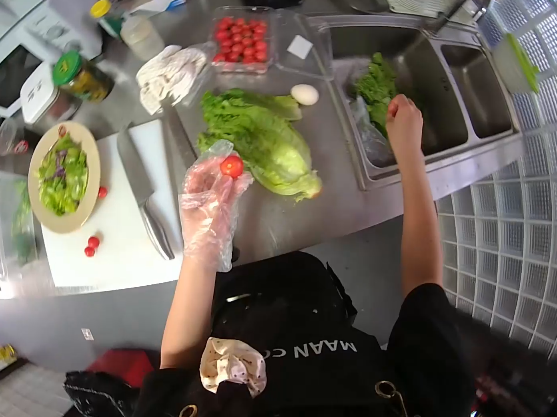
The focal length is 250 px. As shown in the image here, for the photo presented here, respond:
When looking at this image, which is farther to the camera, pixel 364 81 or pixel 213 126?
pixel 364 81

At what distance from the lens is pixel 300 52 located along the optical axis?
44.5 cm

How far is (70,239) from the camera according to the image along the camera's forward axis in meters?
0.400

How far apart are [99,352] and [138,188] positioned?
1.676 m

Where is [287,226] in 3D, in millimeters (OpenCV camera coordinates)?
(18, 34, 476)

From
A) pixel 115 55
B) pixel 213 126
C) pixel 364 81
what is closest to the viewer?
pixel 213 126

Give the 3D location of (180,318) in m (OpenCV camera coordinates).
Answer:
(-0.132, 0.158, 0.302)

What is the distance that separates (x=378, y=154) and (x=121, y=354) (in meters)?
1.790

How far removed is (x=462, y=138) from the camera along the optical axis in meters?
0.540

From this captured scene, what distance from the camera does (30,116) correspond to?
0.300 meters

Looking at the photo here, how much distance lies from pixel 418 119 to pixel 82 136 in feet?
2.151

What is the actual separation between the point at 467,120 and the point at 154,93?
0.816 m

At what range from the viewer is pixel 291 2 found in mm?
442

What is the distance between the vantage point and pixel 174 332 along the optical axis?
0.994 feet

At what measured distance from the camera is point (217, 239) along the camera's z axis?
29.4 centimetres

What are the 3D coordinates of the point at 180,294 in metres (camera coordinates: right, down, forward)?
(-0.130, 0.120, 0.305)

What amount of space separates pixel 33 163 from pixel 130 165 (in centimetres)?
29.3

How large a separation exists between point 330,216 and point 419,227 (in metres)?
0.191

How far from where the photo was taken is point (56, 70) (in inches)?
11.36

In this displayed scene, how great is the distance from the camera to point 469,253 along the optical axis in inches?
42.88

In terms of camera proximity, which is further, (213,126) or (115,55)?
(115,55)

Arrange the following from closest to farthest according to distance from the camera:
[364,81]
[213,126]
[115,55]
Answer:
1. [213,126]
2. [115,55]
3. [364,81]
